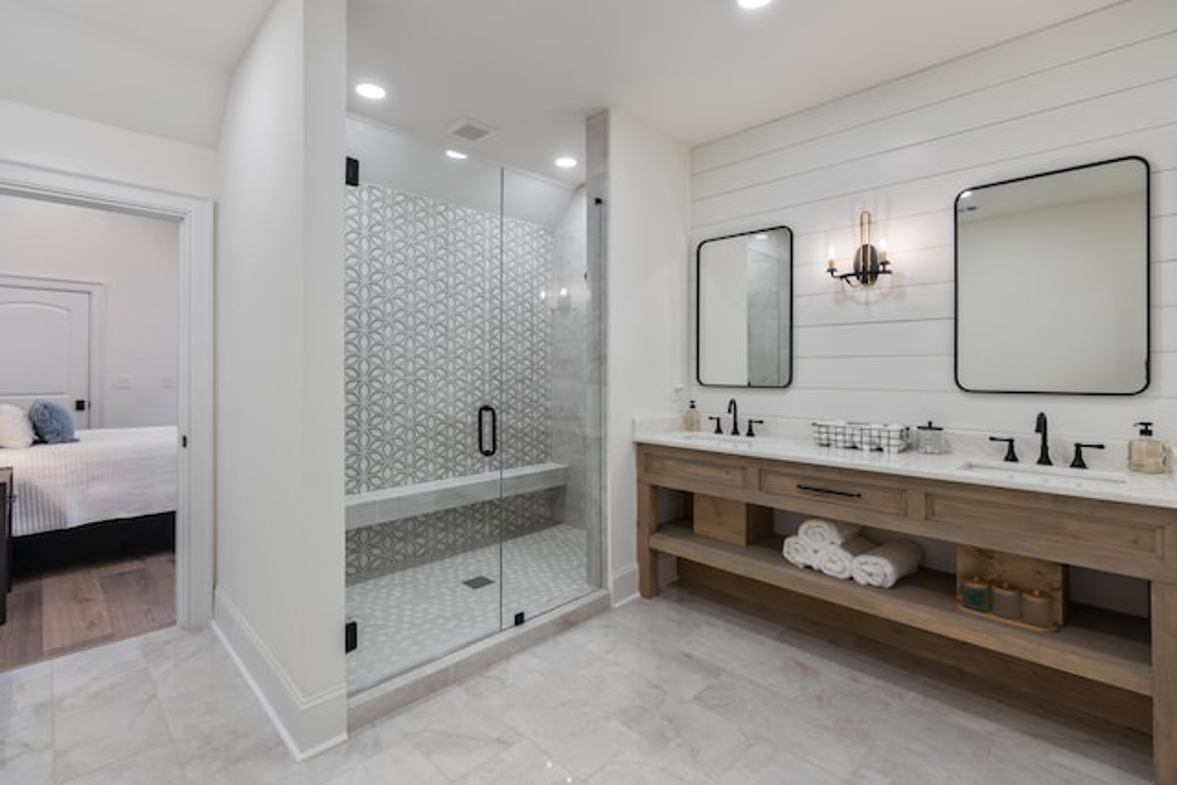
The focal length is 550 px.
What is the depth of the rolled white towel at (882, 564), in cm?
239.3
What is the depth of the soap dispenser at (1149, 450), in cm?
197.2
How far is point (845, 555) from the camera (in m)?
2.498
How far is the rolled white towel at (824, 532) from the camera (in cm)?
257.4
